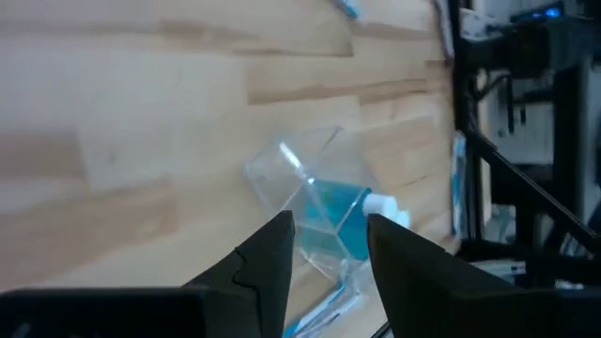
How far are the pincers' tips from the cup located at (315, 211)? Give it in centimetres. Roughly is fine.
19 cm
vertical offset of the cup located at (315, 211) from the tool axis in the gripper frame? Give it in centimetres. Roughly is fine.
down 8 cm
